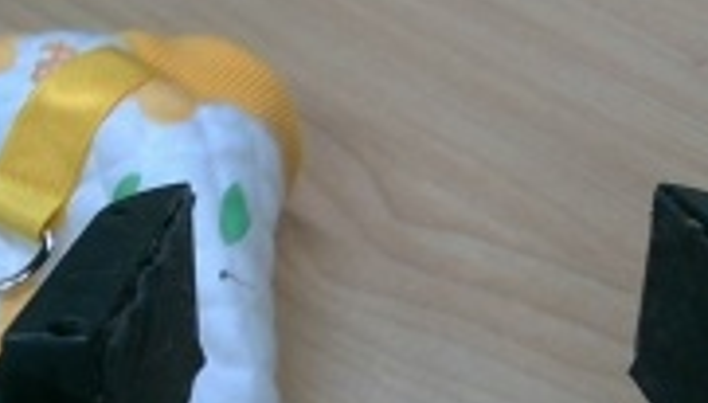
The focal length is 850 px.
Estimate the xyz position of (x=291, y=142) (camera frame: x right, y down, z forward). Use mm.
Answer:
(-14, -14, 197)

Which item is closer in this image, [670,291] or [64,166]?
[670,291]

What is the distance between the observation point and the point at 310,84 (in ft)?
0.821

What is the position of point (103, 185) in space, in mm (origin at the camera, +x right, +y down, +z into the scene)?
(-47, -3, 159)

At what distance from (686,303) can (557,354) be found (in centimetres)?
10.1

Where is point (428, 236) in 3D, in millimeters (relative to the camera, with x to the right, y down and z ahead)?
(19, 9, 212)

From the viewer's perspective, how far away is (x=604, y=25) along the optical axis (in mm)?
257

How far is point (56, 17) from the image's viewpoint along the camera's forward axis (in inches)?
11.06

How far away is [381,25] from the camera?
10.43 inches

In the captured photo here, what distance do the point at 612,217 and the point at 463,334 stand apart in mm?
50

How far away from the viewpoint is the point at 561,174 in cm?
22.1

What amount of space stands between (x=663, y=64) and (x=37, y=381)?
0.217m

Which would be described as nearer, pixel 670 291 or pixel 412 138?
pixel 670 291

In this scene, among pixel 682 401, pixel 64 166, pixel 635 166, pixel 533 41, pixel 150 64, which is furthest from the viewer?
pixel 533 41

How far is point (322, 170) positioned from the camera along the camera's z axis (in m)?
0.228

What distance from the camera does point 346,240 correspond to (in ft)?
0.700

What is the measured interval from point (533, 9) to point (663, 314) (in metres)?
0.184

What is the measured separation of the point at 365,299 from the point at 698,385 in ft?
0.386

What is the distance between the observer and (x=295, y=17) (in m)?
0.271

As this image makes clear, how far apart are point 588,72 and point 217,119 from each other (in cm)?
12.3

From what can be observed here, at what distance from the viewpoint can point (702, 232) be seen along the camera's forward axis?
0.089 metres

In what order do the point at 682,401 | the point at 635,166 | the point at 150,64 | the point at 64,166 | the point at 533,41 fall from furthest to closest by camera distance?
the point at 533,41, the point at 635,166, the point at 150,64, the point at 64,166, the point at 682,401

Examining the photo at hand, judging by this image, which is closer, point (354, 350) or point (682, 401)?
point (682, 401)
